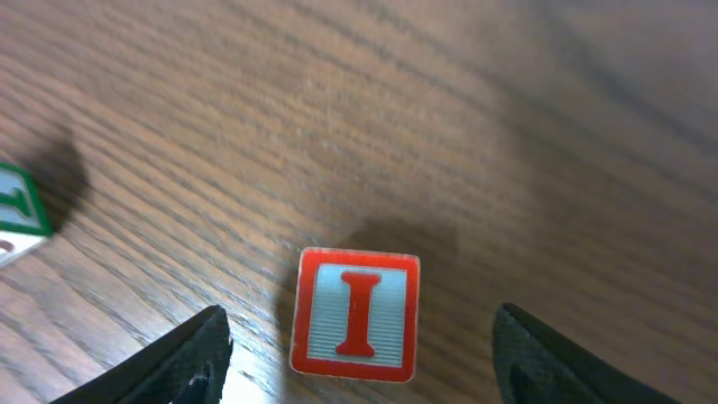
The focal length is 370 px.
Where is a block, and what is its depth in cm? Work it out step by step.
Position in the image: (357, 285)
Endpoints: (351, 377), (361, 252)
Span in the image = √((361 - 351)² + (377 - 252)²) = 125 px
Physical span ≈ 3.0 cm
Distance = focal length · physical span / span in the image = 370 · 3.0 / 125 = 8.9 cm
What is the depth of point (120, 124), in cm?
13.6
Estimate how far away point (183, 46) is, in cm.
14.2
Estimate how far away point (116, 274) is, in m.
0.124
